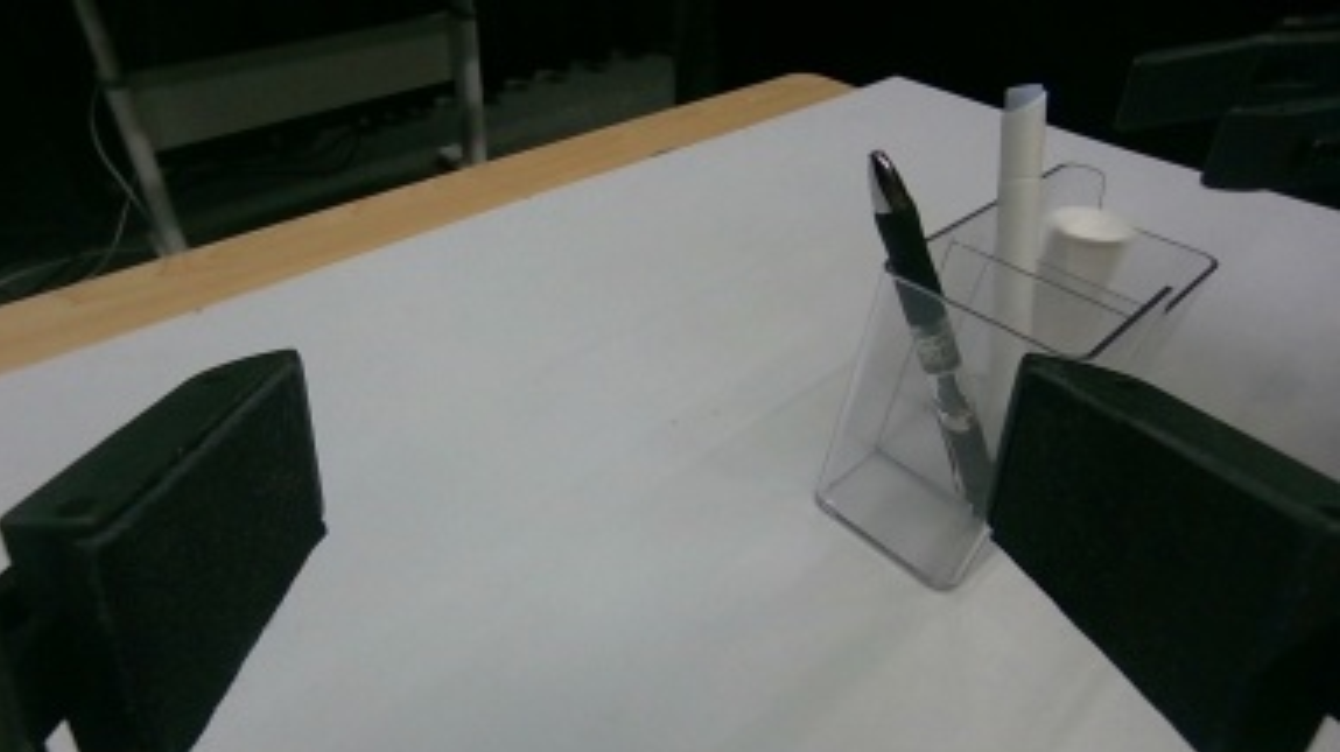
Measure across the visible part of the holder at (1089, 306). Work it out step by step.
Physical span ~ 14.7 cm
Edge pixels: (844, 522), (1082, 233)
Apparent span = sqrt((1082 - 844)**2 + (522 - 233)**2) = 374 px
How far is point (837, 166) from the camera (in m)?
0.53
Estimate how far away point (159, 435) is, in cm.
6.9
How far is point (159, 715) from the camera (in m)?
0.06
